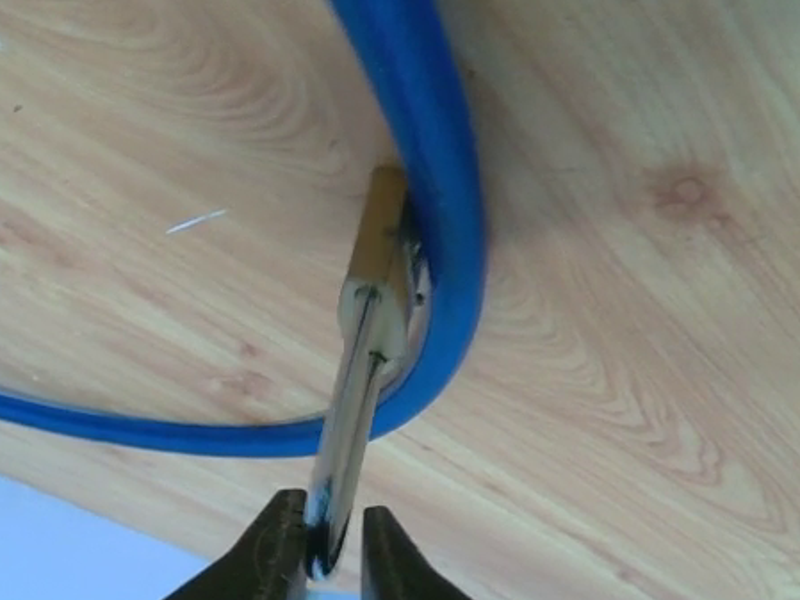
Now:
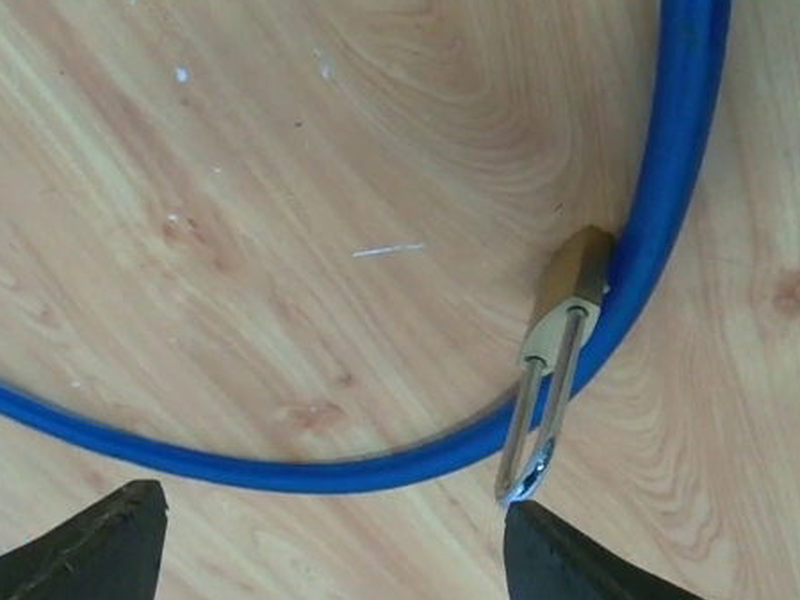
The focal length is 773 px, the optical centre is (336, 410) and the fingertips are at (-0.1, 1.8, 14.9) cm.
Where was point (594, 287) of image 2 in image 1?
[397, 246]
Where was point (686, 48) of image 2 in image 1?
out of view
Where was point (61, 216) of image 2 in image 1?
out of view
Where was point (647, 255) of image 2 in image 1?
[444, 194]
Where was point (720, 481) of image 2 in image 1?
[697, 409]
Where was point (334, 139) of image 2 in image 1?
[60, 116]
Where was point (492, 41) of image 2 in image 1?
out of view
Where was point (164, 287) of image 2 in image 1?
[34, 288]
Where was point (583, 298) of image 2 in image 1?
[368, 278]
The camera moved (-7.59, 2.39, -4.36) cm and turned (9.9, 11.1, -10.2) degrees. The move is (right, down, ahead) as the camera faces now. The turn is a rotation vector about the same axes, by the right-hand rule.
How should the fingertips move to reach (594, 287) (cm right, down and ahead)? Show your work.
Same point in image 1: (397, 246)
Lens distortion: small
With the camera's turn undone = (397, 246) rotated by (-9.9, -11.1, 10.2) degrees = (263, 381)
Disparity in x = 263 - 594 = -331 px
Pixels from centre = 263 - 336 = -73 px
Depth = (focal length * move right - pixels from centre * move ahead) / disparity = (773 * (-7.59) - (-73) * (-4.36)) / (-331) = (-5867.07 - 318.28) / (-331) = -6185.35 / (-331) = 18.7 cm
Right of the camera = (x - centre x) * depth / focal length = (594 - 336) * 18.7 / 773 = 6.2 cm
Down from the camera = (y - centre y) * depth / focal length = (287 - 410) * 18.7 / 773 = -3.0 cm
From the fingertips = (right, down, depth) - fingertips = (6.2, -3.0, 18.7) - (-0.1, 1.8, 14.9) = (6.3, -4.8, 3.8) cm
Between the fingers? no
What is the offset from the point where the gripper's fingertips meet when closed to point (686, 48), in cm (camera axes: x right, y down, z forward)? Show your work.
Same point in image 1: out of view, so can't triangulate
Depth by eye ~ 14.0 cm
Right of the camera = (x - centre x) * depth / focal length = (686 - 336) * 14.0 / 773 = 6.3 cm
Down from the camera = (y - centre y) * depth / focal length = (48 - 410) * 14.0 / 773 = -6.6 cm
From the fingertips = (right, down, depth) - fingertips = (6.3, -6.6, 14.0) - (-0.1, 1.8, 14.9) = (6.4, -8.4, -0.9) cm
Between the fingers? no
